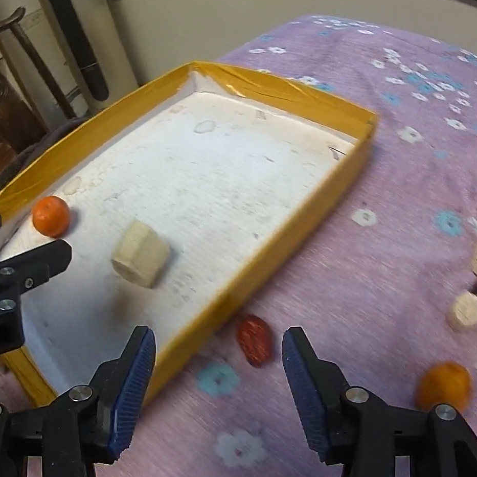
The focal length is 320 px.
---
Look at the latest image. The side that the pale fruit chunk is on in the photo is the left.
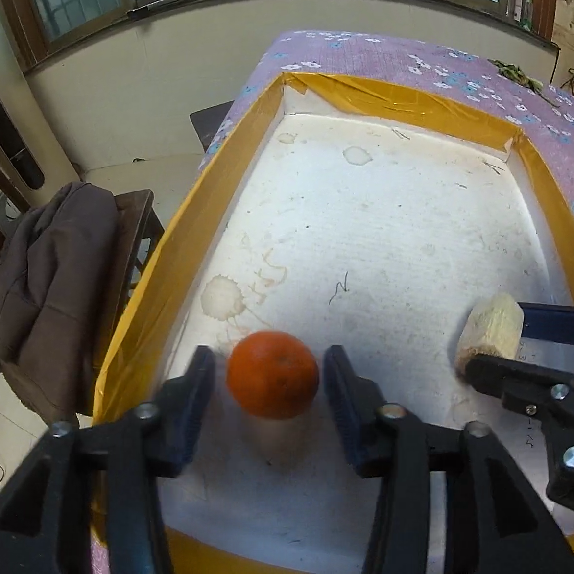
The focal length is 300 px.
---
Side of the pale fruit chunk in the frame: right.
